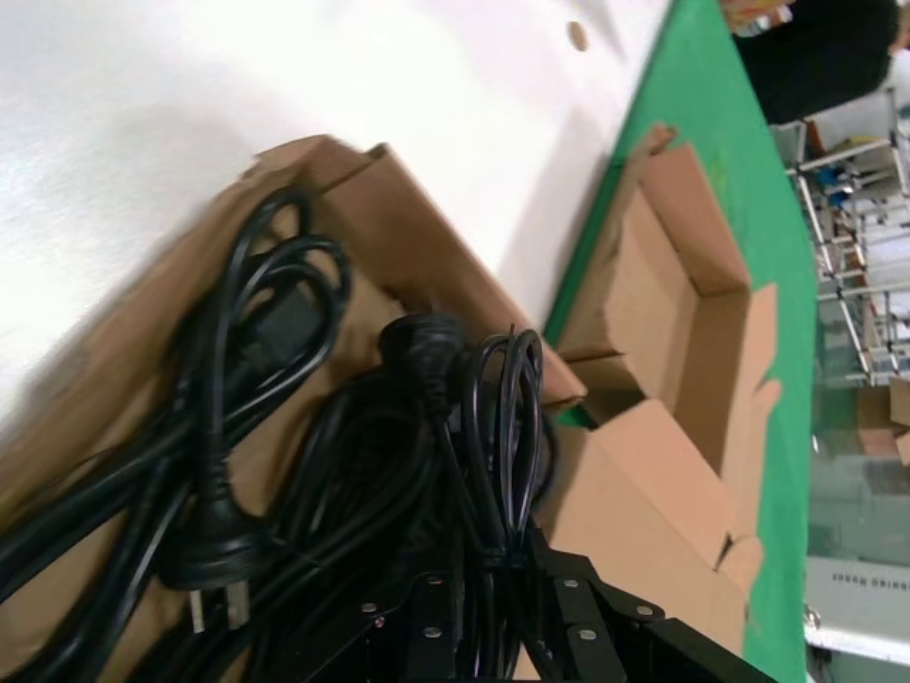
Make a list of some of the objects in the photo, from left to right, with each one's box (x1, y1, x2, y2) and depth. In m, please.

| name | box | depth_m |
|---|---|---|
| open cardboard box | [0, 137, 584, 682] | 0.258 |
| open cardboard box | [559, 127, 782, 599] | 0.519 |
| metal shelf rack | [778, 88, 910, 384] | 4.315 |

